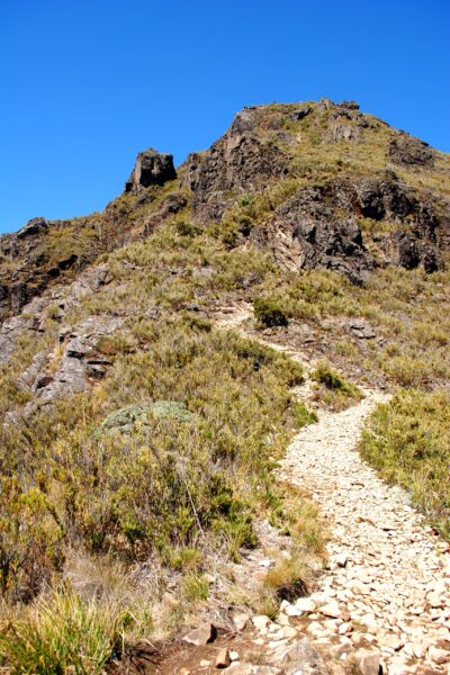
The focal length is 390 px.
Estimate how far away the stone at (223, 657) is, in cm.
313.7
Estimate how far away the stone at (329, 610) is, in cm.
383.6
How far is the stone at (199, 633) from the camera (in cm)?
344.0
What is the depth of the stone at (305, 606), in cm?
393.8
